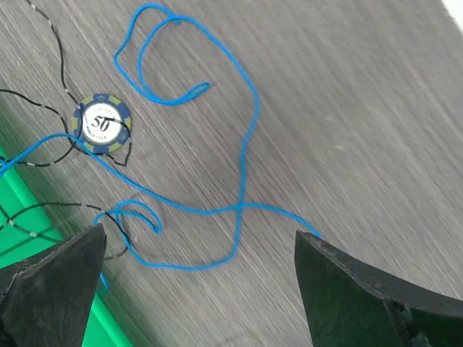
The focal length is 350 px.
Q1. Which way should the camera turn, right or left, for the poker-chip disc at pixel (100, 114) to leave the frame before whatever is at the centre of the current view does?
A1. Right

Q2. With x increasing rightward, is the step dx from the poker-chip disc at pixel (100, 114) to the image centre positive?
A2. Yes

